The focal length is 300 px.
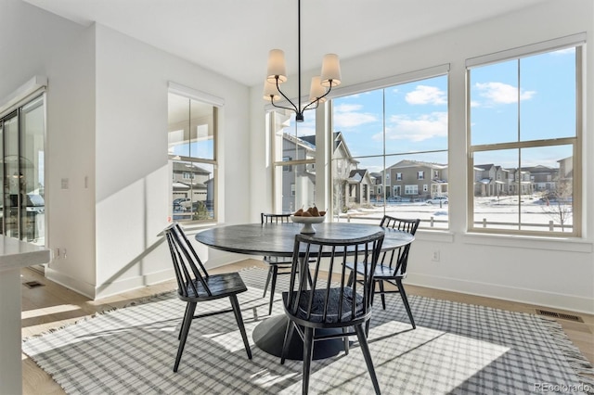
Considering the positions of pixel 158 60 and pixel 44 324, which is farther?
pixel 158 60

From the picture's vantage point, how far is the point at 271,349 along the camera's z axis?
206 centimetres

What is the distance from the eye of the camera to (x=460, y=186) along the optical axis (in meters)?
3.29

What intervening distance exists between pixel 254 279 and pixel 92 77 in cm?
287

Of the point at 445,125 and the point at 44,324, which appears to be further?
the point at 445,125

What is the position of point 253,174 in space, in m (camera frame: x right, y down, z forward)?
(-0.72, -0.38, 5.02)

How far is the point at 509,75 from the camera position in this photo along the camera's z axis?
309 cm

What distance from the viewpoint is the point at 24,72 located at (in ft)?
13.9

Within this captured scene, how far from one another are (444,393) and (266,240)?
52.2 inches

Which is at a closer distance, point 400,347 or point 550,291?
point 400,347

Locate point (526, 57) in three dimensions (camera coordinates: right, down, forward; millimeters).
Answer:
(2259, -1382, 2959)

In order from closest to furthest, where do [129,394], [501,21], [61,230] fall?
[129,394] < [501,21] < [61,230]

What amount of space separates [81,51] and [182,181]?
1777 millimetres

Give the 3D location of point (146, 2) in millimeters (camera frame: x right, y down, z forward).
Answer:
(-1403, -1817, 2799)

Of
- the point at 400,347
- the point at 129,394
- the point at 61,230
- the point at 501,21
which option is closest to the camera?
the point at 129,394

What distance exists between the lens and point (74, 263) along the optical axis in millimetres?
3434

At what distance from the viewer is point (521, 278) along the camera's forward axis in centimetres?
297

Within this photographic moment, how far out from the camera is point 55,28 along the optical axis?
11.3 ft

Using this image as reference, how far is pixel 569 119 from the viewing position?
2.82m

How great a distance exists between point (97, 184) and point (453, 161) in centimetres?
381

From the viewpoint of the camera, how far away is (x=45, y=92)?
3867 millimetres

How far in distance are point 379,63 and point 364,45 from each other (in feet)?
1.00

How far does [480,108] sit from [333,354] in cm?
292
